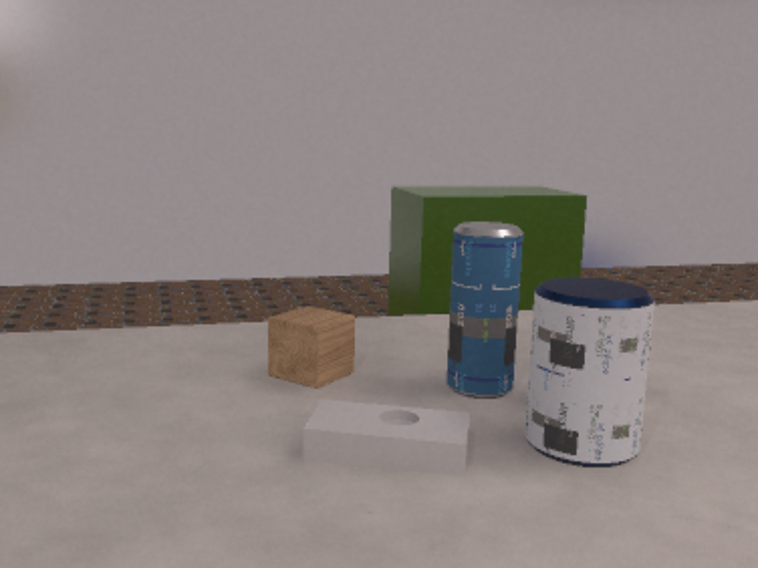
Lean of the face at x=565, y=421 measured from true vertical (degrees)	0 deg
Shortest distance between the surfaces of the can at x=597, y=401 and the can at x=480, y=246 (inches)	2.2 inches
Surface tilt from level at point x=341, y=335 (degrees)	90 deg
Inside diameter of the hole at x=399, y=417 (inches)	1.0 inches
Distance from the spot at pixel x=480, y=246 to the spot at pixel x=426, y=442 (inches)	6.8 inches
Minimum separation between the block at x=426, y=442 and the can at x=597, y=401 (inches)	1.5 inches
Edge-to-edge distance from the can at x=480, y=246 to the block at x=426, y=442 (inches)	3.3 inches
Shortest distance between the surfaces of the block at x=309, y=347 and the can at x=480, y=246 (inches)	3.1 inches
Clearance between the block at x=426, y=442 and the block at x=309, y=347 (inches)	3.1 inches
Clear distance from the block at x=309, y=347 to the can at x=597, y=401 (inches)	6.6 inches
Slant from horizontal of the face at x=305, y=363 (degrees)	90 deg
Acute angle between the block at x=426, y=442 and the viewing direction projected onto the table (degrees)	82 deg
